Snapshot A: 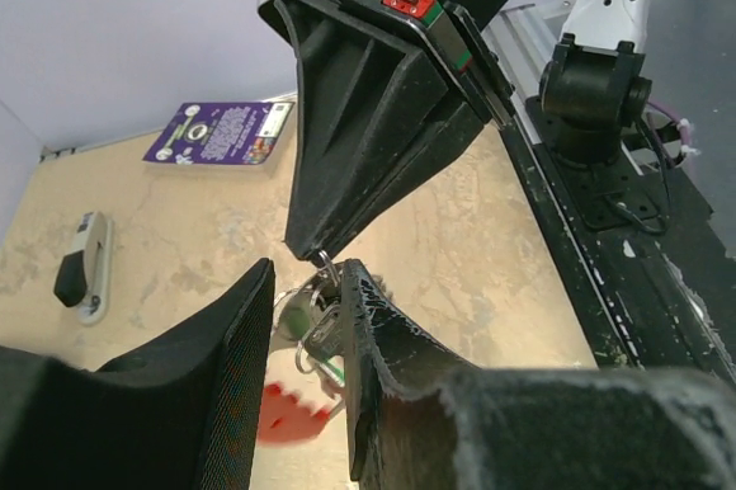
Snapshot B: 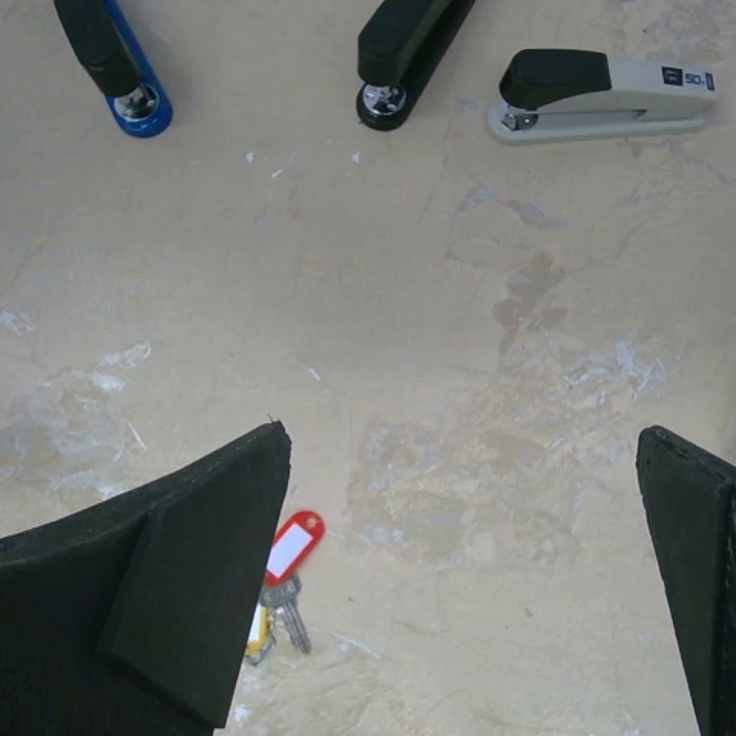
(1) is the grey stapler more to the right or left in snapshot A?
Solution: left
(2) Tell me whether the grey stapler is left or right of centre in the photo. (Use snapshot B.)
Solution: right
